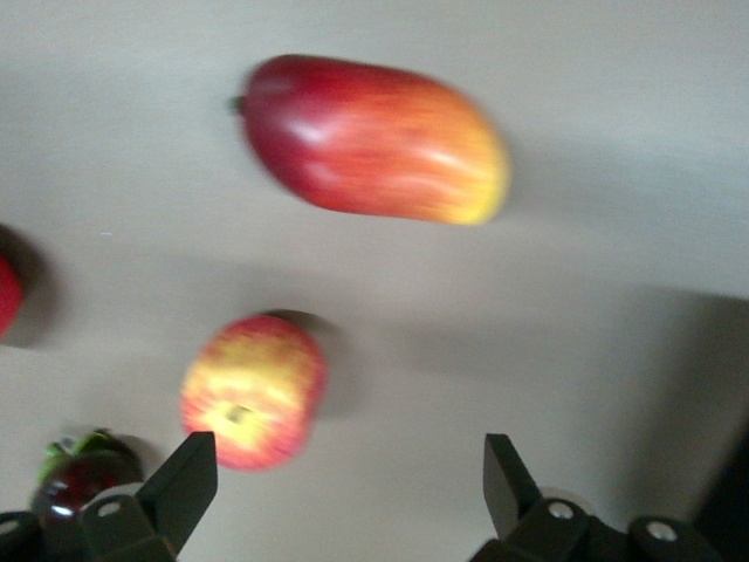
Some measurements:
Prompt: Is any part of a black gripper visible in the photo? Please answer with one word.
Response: Yes

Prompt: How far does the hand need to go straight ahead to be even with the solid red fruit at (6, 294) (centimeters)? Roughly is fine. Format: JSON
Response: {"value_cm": 9}

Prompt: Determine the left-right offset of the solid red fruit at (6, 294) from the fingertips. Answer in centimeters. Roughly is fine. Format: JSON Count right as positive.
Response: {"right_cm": -19}

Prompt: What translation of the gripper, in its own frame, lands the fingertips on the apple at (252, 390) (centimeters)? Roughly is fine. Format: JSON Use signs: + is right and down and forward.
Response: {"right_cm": -5, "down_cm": -1, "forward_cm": 5}

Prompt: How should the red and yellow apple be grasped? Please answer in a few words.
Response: Gently, around its sides.

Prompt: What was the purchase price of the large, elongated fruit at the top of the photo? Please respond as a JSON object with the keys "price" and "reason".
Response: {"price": null, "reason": "The price cannot be determined from the photo."}

